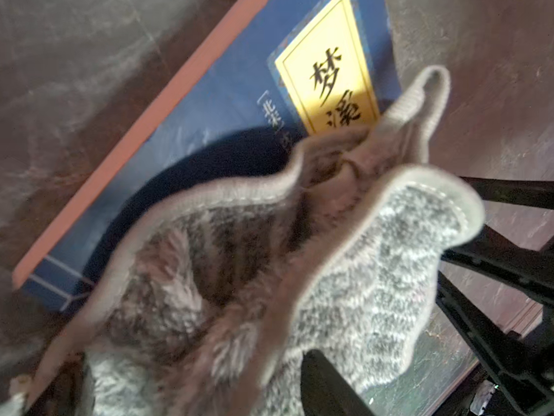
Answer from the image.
camera to the spot at (528, 414) distance pls
No need to be exact. Reply in plain English.
Answer:
Measured from the camera, the spot at (528, 414) is 7 inches away.
camera to the spot at (283, 190) distance pls
No need to be exact. Reply in plain English.
Answer:
Measured from the camera, the spot at (283, 190) is 4 inches away.
camera to the spot at (322, 280) distance pls
No need to be exact. Reply in plain English.
Answer:
Measured from the camera, the spot at (322, 280) is 4 inches away.
camera to the spot at (320, 329) distance pls
No need to be exact. Reply in plain English.
Answer:
Measured from the camera, the spot at (320, 329) is 4 inches away.
camera to the spot at (355, 233) distance pls
No need to be exact. Reply in plain English.
Answer:
Measured from the camera, the spot at (355, 233) is 4 inches away.
camera to the spot at (134, 318) distance pls
No need to be exact. Reply in plain English.
Answer:
Measured from the camera, the spot at (134, 318) is 3 inches away.
